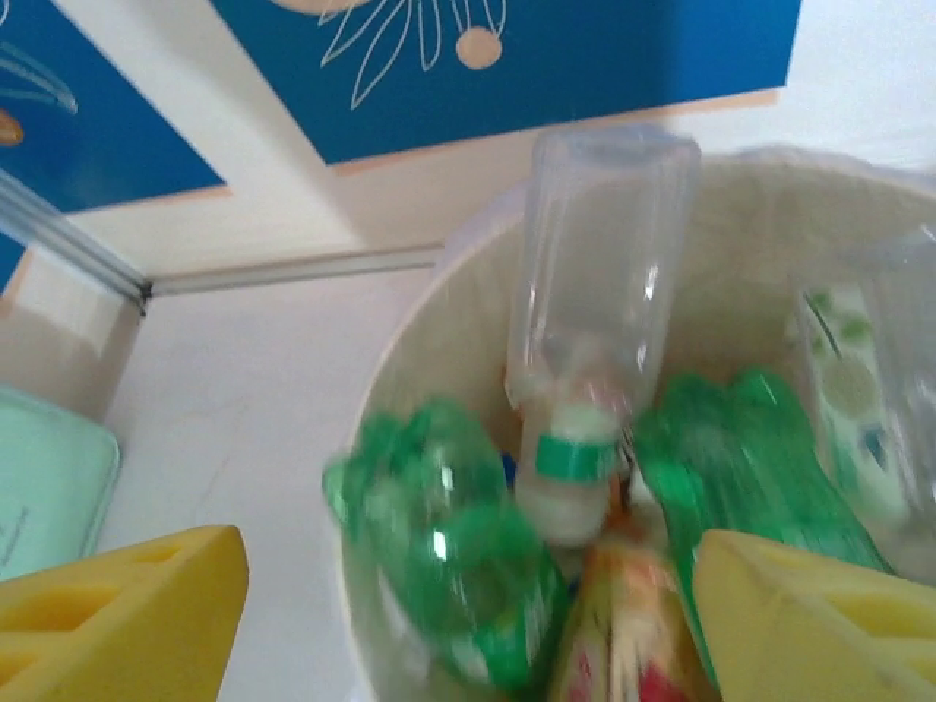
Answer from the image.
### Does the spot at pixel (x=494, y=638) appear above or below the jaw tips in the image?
In the image, the spot at pixel (x=494, y=638) is below the jaw tips.

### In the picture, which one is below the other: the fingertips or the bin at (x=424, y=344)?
In the picture, the fingertips are below the bin at (x=424, y=344).

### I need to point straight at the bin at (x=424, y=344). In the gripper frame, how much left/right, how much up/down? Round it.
Move the gripper 2 cm left and 5 cm down.

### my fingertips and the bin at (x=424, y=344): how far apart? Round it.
That's about 19 cm.

